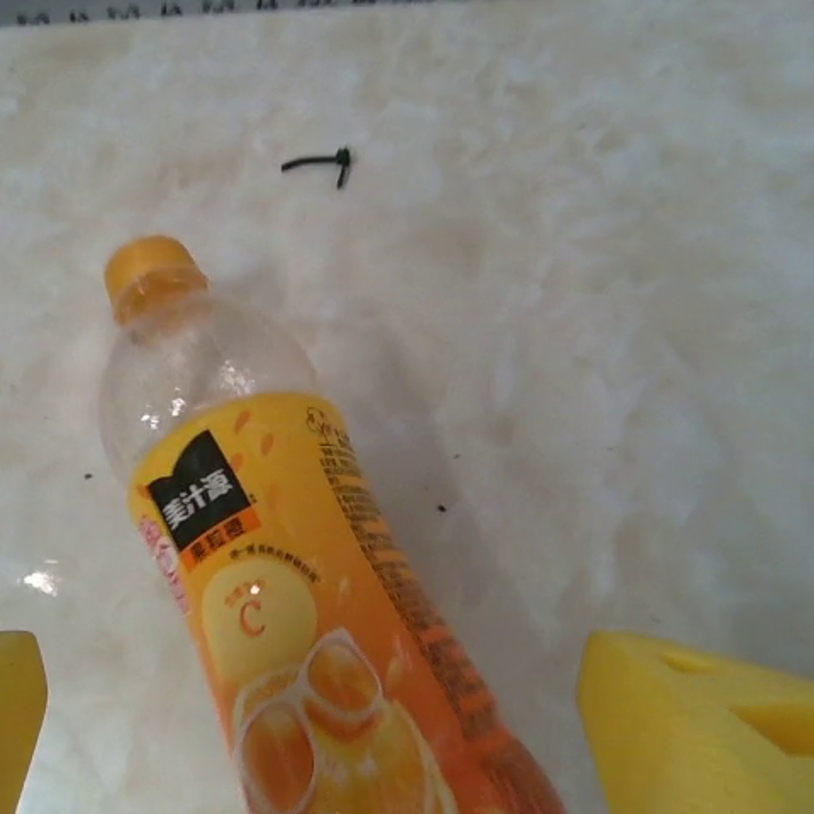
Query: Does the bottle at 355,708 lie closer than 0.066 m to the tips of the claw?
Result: Yes.
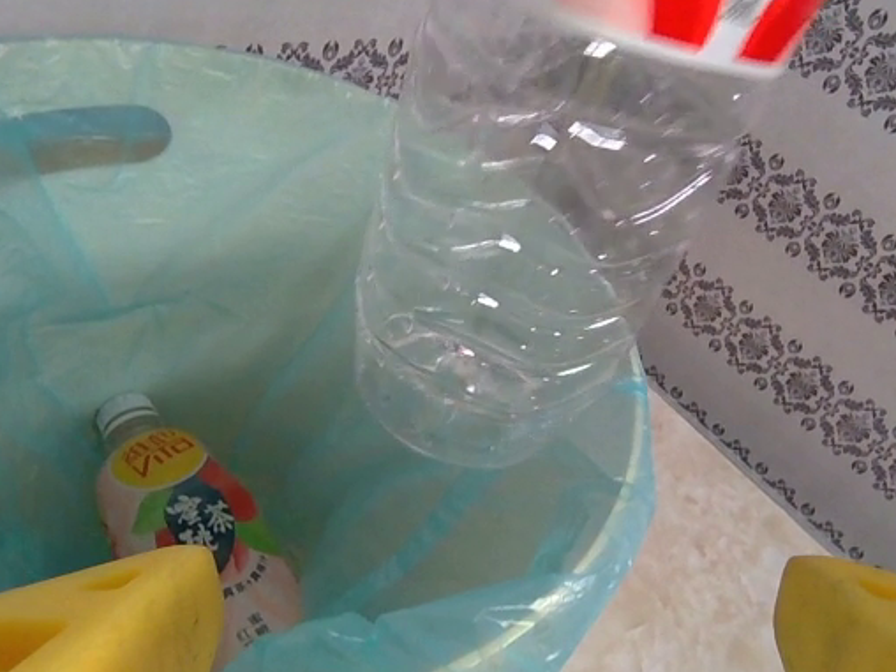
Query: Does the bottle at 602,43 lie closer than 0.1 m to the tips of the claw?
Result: Yes.
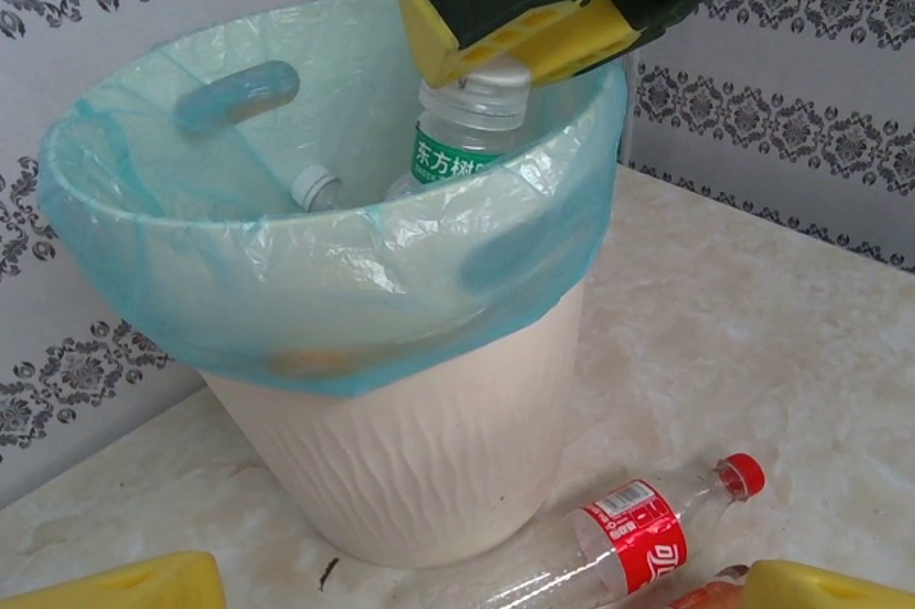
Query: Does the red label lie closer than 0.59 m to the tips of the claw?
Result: Yes.
